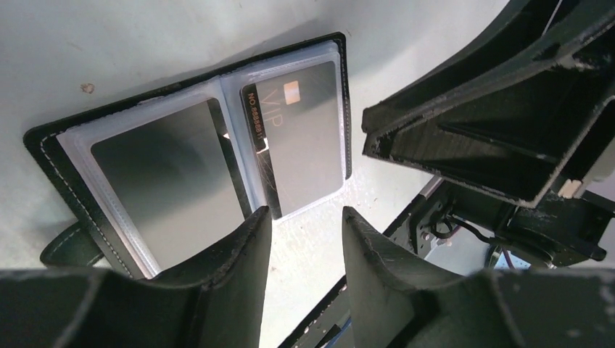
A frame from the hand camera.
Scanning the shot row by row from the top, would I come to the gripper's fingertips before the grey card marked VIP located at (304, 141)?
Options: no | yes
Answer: no
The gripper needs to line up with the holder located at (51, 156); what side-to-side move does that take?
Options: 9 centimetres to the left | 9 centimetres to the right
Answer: 9 centimetres to the left
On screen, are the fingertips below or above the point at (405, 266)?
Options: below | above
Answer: above
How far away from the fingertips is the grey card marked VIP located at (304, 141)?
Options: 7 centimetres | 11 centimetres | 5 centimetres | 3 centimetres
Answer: 5 centimetres
